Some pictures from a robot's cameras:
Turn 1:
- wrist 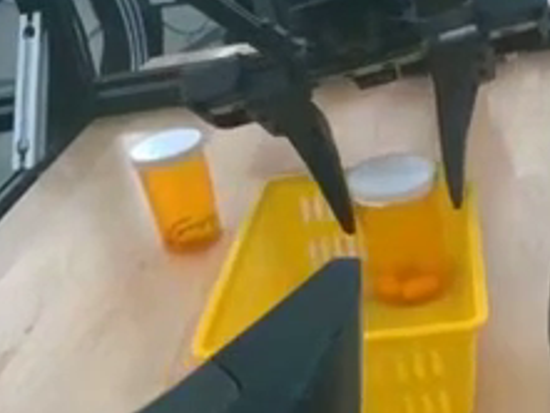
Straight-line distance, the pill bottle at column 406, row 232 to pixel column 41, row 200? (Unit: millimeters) 348
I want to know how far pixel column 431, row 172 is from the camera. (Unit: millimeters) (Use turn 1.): 382
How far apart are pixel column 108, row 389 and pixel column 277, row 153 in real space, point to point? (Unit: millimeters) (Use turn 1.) 269
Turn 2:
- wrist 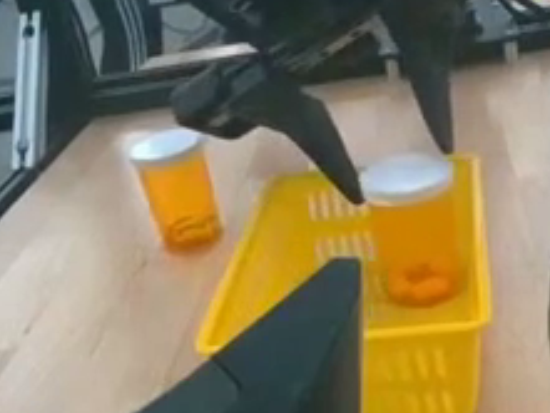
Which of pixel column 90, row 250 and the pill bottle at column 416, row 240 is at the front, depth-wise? pill bottle at column 416, row 240
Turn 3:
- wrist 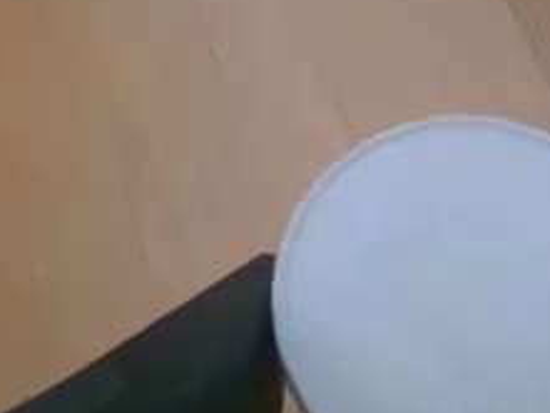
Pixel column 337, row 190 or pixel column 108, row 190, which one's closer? pixel column 337, row 190
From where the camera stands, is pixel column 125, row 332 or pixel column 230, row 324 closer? pixel column 230, row 324
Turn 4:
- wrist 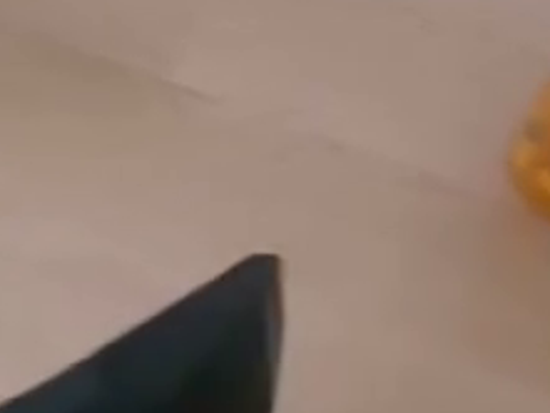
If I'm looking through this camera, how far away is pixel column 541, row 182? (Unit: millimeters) 205
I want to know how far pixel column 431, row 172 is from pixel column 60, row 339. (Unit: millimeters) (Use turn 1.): 218
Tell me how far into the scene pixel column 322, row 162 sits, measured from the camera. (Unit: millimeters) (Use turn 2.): 405
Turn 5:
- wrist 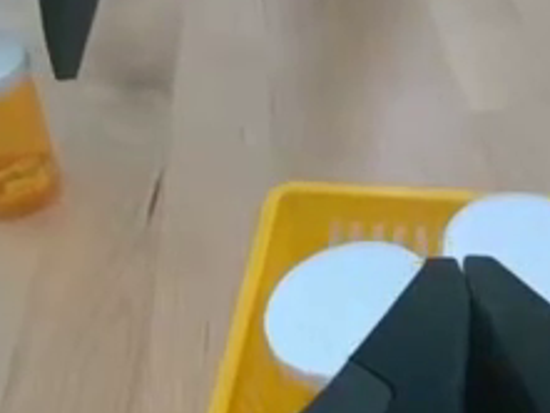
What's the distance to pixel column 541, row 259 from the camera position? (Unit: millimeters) 214
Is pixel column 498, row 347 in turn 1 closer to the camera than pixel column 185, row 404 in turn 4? no
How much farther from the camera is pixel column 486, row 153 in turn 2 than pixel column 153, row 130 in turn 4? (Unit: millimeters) 310
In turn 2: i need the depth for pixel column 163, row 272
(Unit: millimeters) 491
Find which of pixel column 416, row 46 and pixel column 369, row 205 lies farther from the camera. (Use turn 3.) pixel column 416, row 46
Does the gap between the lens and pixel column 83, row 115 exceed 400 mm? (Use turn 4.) no
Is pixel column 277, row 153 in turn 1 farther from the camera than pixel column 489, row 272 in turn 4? yes
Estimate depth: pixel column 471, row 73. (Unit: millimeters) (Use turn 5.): 399
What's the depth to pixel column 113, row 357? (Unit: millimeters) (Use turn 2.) 425
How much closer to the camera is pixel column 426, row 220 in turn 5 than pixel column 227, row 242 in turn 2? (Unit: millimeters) 251
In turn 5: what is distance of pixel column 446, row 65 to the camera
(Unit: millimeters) 407
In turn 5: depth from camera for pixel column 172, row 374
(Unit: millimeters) 282
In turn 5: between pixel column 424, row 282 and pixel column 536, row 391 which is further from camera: pixel column 424, row 282
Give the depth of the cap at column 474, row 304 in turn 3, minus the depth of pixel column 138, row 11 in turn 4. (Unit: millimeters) -156
